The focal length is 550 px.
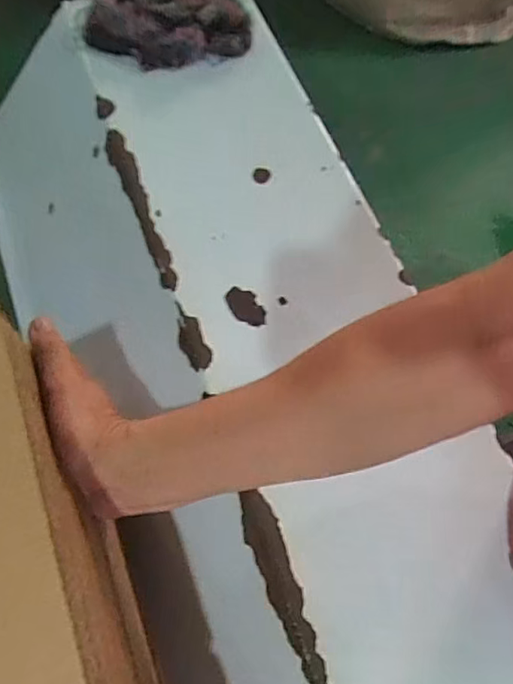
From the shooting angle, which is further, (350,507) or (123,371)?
(123,371)

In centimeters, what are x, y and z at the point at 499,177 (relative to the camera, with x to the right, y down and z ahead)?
(70.2, -47.7, 161.6)

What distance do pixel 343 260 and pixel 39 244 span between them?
1.128 feet

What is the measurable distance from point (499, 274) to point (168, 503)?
0.792 feet

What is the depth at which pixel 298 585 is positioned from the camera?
392 mm

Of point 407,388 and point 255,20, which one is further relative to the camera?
point 255,20

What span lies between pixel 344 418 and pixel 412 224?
4.632 ft

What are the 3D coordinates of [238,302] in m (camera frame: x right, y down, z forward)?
(-0.015, -0.034, 0.478)

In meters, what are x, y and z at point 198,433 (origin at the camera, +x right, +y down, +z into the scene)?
(-0.036, 0.056, 0.339)

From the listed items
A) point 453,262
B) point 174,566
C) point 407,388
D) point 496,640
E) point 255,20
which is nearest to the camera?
point 407,388

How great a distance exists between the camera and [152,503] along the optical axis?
0.352 m

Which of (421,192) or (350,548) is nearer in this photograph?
(350,548)

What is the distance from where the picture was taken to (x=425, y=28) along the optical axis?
166.6cm

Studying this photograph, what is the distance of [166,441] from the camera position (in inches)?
13.46

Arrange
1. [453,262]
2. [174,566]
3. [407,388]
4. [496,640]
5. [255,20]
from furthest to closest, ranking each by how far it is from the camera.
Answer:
1. [453,262]
2. [255,20]
3. [174,566]
4. [496,640]
5. [407,388]

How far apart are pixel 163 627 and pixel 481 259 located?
4.819ft

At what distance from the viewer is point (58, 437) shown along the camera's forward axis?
1.130ft

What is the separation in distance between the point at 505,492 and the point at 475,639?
10.6cm

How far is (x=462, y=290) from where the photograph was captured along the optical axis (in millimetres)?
314

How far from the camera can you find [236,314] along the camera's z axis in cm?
47.3

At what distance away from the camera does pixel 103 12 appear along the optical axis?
22.66 inches

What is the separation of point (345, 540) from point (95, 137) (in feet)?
1.454

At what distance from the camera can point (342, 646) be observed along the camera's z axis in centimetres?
37.8
